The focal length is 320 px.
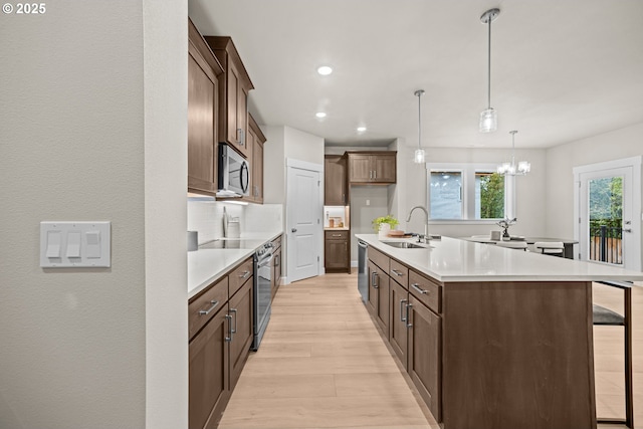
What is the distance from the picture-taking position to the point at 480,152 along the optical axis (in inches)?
281

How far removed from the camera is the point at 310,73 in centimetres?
341

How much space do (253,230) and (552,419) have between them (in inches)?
168

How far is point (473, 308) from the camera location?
160 centimetres

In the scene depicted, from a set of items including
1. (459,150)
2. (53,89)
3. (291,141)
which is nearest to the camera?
(53,89)

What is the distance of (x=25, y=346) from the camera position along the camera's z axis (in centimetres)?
80

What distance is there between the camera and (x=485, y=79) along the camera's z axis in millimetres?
3557

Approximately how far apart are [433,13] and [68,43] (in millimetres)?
2422

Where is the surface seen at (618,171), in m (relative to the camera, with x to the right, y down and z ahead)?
(5.19, -0.75, 5.61)

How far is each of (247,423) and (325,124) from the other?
4472 mm

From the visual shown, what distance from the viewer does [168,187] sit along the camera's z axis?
96 cm

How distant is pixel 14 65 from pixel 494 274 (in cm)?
192

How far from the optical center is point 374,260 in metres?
3.38

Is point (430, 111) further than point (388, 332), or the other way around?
point (430, 111)

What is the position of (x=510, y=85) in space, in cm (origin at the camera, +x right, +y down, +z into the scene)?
(220, -149, 372)

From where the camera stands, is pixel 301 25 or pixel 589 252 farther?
pixel 589 252

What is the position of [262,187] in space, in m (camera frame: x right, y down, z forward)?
(-0.98, -0.45, 5.34)

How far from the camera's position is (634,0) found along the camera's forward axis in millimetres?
2270

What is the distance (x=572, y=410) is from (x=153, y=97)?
87.6 inches

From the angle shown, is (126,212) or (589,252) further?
(589,252)

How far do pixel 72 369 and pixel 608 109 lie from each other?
627 cm

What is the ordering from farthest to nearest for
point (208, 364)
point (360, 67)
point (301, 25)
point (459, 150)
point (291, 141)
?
point (459, 150) > point (291, 141) > point (360, 67) > point (301, 25) > point (208, 364)

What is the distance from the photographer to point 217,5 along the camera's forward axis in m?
2.29
